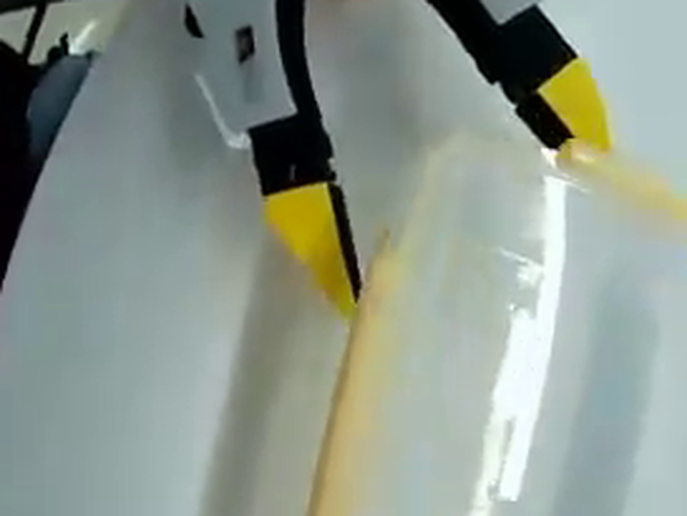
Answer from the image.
Q: What is the distance between the camera and point (89, 91), in millimetres? No need to be exact. Digits only.
A: 207
Q: What is the distance between the camera and point (408, 512), in millimetres? No need to be exact. Digits only.
A: 177
Q: What is the distance between the camera and point (562, 237), in millimetres? No need to be exact. Digits only.
A: 208
Q: What is the distance between the camera and point (597, 104), in millimetres? No need to be exact. Digits only.
A: 150
Q: What is the distance between the camera and point (290, 76), in millimetres? No need to be exact. Digits only.
A: 155
